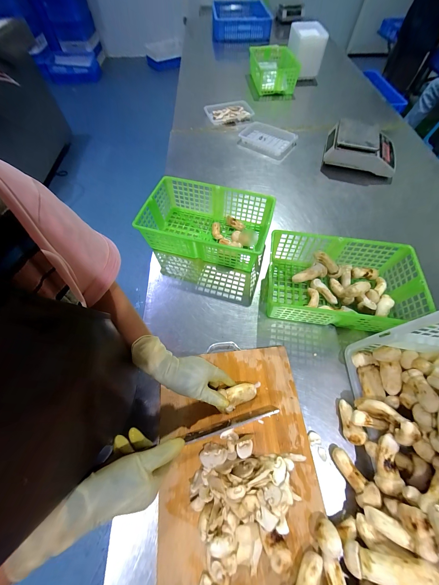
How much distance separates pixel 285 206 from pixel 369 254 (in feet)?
0.989

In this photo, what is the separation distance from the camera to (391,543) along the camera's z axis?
0.329m

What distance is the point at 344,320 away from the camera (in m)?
0.497

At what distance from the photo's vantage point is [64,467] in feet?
0.763

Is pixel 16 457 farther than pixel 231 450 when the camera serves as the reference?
No

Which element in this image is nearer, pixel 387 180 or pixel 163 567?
pixel 163 567

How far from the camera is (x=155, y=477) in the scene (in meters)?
0.286

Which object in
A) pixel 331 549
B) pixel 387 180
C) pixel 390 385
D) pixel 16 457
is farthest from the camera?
pixel 387 180

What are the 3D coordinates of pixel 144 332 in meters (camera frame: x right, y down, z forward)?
(-0.135, 0.072, 0.391)

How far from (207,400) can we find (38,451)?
234 millimetres

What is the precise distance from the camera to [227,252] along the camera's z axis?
55.2cm

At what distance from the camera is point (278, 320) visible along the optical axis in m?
0.547

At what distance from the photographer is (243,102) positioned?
3.290ft

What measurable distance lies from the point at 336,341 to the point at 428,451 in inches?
9.27

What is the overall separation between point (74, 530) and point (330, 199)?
0.950 m

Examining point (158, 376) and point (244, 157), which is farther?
point (244, 157)

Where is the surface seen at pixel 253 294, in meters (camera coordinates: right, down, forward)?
(0.090, 0.005, 0.580)

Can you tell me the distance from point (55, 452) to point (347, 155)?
1.071 metres

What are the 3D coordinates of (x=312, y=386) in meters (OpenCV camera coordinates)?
(0.201, 0.203, 0.473)

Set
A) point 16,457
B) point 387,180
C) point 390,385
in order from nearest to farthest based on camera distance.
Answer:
point 16,457, point 390,385, point 387,180

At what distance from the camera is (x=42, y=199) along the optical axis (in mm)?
217

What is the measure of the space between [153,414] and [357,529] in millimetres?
391

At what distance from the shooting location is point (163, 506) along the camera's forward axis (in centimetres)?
36.6
